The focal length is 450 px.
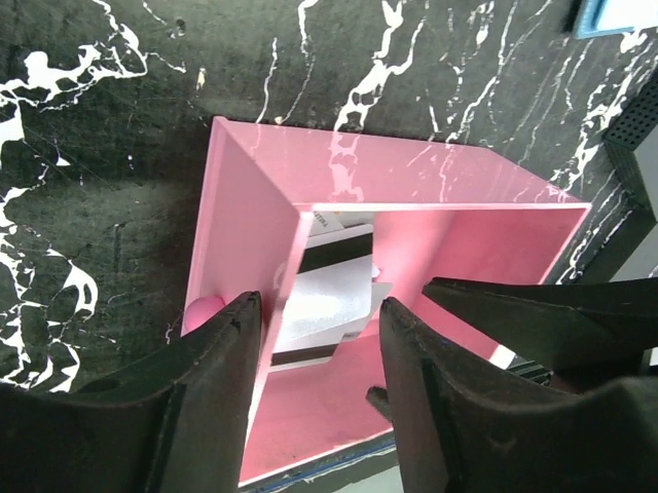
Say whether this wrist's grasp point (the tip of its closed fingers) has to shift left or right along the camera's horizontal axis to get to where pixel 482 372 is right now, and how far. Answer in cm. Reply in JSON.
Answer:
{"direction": "right", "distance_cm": 3.2}

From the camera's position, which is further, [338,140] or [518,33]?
[518,33]

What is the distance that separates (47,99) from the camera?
0.14 metres

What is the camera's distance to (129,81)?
14.9 centimetres

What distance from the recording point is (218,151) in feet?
0.56

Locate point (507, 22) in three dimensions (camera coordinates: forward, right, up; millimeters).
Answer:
(220, 88, 111)

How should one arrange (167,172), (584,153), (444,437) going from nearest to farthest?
(444,437)
(167,172)
(584,153)

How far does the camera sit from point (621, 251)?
45.2 cm

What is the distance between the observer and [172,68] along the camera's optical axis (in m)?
0.15

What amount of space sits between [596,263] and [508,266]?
0.28 m

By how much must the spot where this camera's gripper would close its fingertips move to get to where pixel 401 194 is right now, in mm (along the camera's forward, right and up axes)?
(7, 29, 37)

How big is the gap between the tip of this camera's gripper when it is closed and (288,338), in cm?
9.4

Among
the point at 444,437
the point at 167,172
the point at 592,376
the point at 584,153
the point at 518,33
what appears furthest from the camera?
the point at 584,153

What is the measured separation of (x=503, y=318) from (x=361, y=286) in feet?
0.25

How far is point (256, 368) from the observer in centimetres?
13.8

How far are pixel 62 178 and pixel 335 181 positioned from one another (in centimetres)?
9.7

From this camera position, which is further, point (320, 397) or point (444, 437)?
point (320, 397)

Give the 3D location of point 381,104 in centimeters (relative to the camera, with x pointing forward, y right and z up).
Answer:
(21.0, 2.5, 6.7)

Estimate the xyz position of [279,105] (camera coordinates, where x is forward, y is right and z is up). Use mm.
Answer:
(183, -21, 58)

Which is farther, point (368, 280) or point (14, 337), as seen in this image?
point (368, 280)

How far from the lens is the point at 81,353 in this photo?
20.3 cm

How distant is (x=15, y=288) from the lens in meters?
0.17

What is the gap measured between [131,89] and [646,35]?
12.39 inches

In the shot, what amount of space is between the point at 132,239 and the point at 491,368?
0.499 ft

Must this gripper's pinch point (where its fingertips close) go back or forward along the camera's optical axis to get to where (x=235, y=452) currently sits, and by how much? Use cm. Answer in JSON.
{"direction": "back", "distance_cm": 4.2}

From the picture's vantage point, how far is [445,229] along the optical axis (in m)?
0.28

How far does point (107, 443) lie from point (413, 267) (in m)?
0.25
